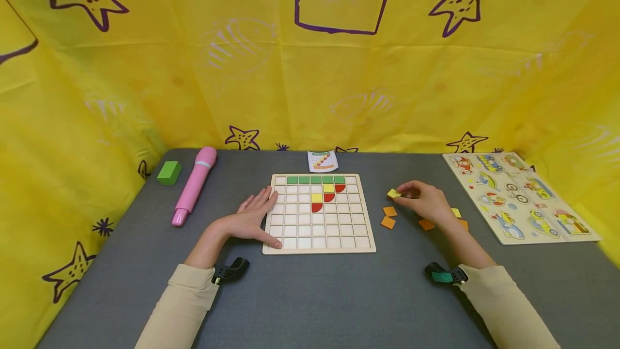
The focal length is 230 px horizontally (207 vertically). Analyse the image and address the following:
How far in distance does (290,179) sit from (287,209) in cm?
9.5

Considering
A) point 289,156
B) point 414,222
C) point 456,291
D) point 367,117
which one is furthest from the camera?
point 289,156

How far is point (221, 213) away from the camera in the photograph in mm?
500

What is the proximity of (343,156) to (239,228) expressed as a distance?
0.359 m

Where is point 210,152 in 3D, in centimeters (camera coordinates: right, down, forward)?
(-27.1, -6.2, 59.0)

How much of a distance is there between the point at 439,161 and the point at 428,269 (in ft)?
1.226

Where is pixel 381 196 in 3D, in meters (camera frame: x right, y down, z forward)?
(0.163, 0.060, 0.540)

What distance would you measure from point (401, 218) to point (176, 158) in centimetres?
62.4

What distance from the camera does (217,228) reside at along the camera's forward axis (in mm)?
392

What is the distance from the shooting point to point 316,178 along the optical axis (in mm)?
573

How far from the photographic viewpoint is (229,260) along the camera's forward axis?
1.398 ft

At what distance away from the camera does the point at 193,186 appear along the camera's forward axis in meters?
0.512

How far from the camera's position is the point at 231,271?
0.381m

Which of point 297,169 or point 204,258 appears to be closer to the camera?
point 204,258

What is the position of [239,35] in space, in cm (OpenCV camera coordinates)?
(-13.8, -28.7, 41.9)

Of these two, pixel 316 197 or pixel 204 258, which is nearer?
pixel 204 258

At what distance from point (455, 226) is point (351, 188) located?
0.757 feet

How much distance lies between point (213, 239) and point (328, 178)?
305 mm

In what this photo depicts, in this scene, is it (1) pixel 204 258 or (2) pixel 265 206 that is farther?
(2) pixel 265 206

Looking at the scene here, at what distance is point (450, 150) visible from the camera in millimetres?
658

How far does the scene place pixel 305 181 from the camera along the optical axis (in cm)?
56.7

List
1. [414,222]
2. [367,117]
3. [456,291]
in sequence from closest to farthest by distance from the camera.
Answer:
[456,291] → [414,222] → [367,117]

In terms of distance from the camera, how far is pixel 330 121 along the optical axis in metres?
0.561
